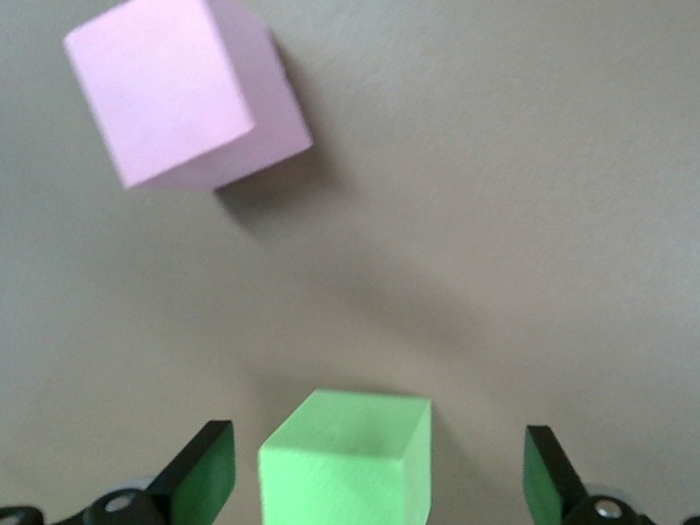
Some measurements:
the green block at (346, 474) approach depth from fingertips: 3 centimetres.
